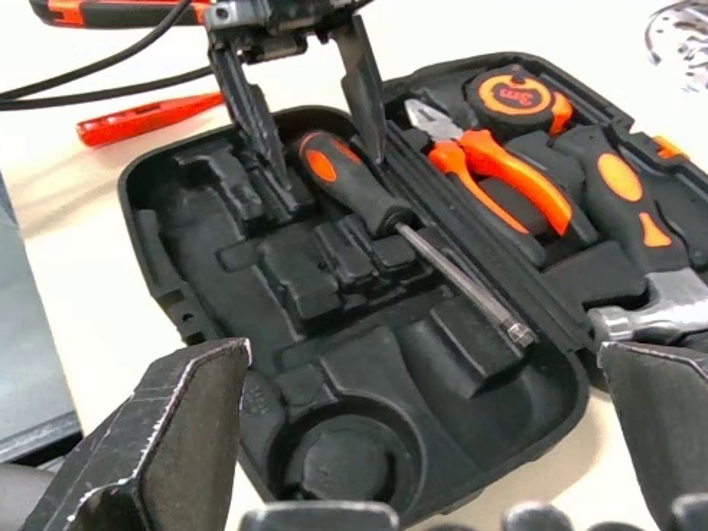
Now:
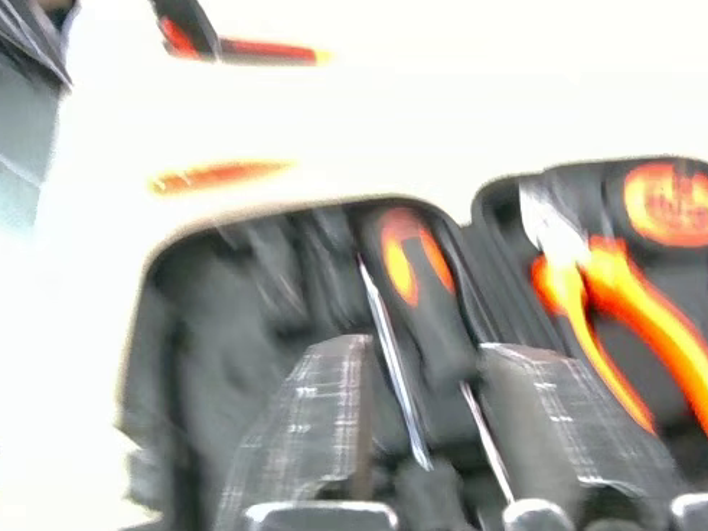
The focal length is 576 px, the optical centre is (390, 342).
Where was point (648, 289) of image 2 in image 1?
[508, 151]
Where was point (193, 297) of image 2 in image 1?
[172, 212]
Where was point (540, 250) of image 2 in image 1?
[429, 135]
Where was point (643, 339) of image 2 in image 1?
[511, 184]
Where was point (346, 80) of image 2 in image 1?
hidden
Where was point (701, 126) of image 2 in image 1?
[523, 34]
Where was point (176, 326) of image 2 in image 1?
[168, 233]
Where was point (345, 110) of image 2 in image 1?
hidden
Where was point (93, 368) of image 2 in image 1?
[103, 279]
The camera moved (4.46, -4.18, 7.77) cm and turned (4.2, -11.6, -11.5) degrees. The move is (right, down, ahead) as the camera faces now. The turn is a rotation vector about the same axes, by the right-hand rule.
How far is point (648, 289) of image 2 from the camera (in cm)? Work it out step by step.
In image 1: (508, 151)
Lens distortion: small
Corrected for the turn = (508, 151) rotated by (-4.2, 11.6, 11.5) degrees = (666, 225)
Parallax in y = 225 - 289 = -64 px
Pixels from centre = 225 - 342 = -117 px
Depth = (focal length × move down - pixels from centre × move ahead) / parallax = (576 × (-4.18) - (-117) × 7.77) / (-64) = (-2407.68 - (-909.09)) / (-64) = -1498.59 / (-64) = 23.4 cm
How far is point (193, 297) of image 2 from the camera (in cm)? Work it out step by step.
In image 1: (172, 212)
Lens distortion: small
Corrected for the turn = (172, 212) rotated by (-4.2, 11.6, 11.5) degrees = (323, 234)
Parallax in x = 323 - 193 = 130 px
Pixels from centre = 323 - 390 = -67 px
Depth = (focal length × move right - pixels from centre × move ahead) / parallax = (576 × 4.46 - (-67) × 7.77) / 130 = (2568.96 - (-520.59)) / 130 = 3089.55 / 130 = 23.8 cm
